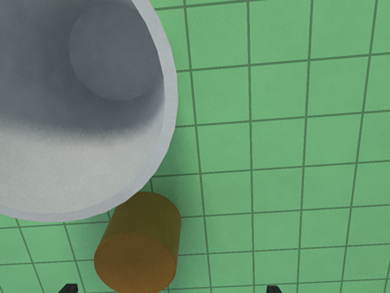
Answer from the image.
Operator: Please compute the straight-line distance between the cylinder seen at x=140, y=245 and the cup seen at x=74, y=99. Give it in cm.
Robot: 7.5
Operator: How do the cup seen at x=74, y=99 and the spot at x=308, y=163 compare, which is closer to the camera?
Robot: cup seen at x=74, y=99
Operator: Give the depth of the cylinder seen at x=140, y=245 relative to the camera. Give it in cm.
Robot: 14.5
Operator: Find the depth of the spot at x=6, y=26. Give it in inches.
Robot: 4.0
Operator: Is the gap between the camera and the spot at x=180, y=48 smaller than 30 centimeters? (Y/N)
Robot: Y
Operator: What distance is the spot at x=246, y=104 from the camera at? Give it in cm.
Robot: 15.6
